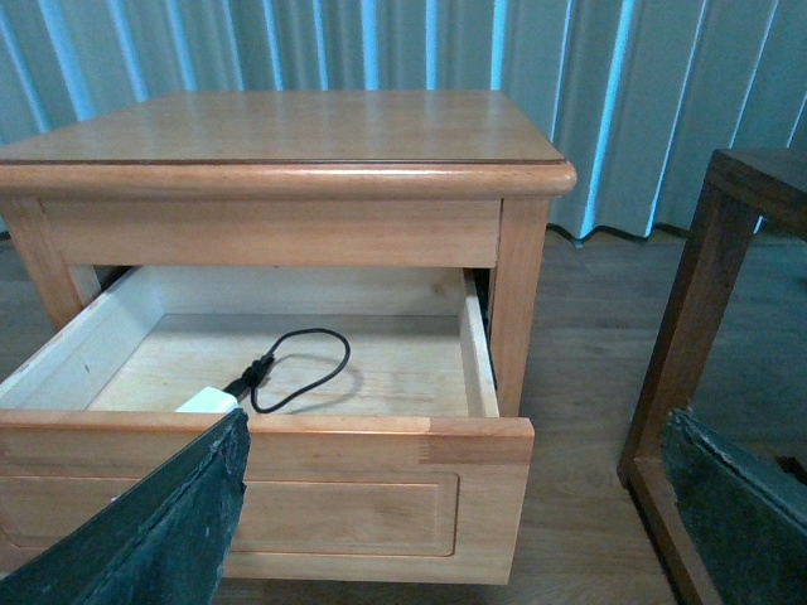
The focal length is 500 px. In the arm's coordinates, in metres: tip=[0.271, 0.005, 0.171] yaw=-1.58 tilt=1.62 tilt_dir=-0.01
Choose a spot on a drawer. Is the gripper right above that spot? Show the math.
Drawer: pixel (315, 492)
Spot straight below the gripper: below the picture
Error right in the picture ≈ -0.065 m
Error up in the picture ≈ 0.131 m
Picture right, in the arm's axes = (cos(yaw), sin(yaw)) = (cos(-1.58), sin(-1.58)) = (-0.009, -1.000)
Picture up, in the arm's axes = (-sin(yaw), cos(yaw)) = (1.000, -0.009)
Move = error right · picture right + error up · picture up = -0.065 · (-0.009, -1.000) + 0.131 · (1.000, -0.009) = (0.132, 0.064) m
Goal = tip + move = (0.271, 0.005) + (0.132, 0.064) = (0.403, 0.069) m
Length of the move = √(0.132² + 0.064²) = 0.147 m
Lined up (within 0.02 m)? 0.147 ≥ 0.02, so no
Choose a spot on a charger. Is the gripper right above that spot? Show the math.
Charger: pixel (209, 400)
Spot straight below the gripper: below the picture
Error right in the picture ≈ -0.177 m
Error up in the picture ≈ 0.255 m
Picture right, in the arm's axes = (cos(yaw), sin(yaw)) = (cos(-1.58), sin(-1.58)) = (-0.009, -1.000)
Picture up, in the arm's axes = (-sin(yaw), cos(yaw)) = (1.000, -0.009)
Move = error right · picture right + error up · picture up = -0.177 · (-0.009, -1.000) + 0.255 · (1.000, -0.009) = (0.257, 0.175) m
Goal = tip + move = (0.271, 0.005) + (0.257, 0.175) = (0.528, 0.180) m
Length of the move = √(0.257² + 0.175²) = 0.311 m
Lined up (within 0.02 m)? 0.311 ≥ 0.02, so no
